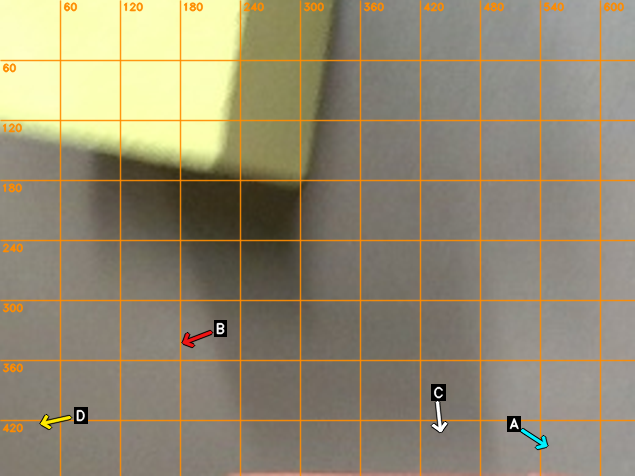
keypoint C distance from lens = 0.248 meters.
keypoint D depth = 0.277 meters.
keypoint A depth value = 0.241 meters.
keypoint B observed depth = 0.266 meters.
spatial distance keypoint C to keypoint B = 0.074 meters.
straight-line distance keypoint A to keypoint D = 0.142 meters.
